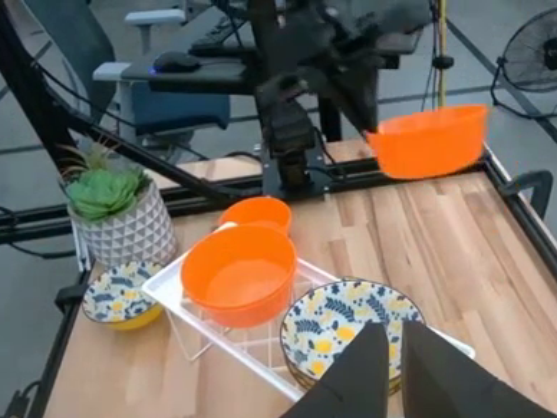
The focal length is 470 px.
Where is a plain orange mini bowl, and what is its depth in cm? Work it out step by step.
Position in the image: (263, 210)
Edges: (227, 208), (290, 217)
Span in pixels = √((290 − 227)² + (217 − 208)²) = 64 px
Real span ≈ 11.0 cm
Distance = focal length × real span / span in pixels = 470 × 11.0 / 64 = 80.8 cm
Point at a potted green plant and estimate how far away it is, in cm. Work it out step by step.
Position in the image: (116, 209)
Edges: (87, 150), (142, 259)
Span in pixels = √((142 − 87)² + (259 − 150)²) = 122 px
Real span ≈ 18.3 cm
Distance = focal length × real span / span in pixels = 470 × 18.3 / 122 = 70.5 cm
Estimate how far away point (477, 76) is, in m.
3.187
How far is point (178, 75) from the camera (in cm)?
103.1
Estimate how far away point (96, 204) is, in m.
0.661
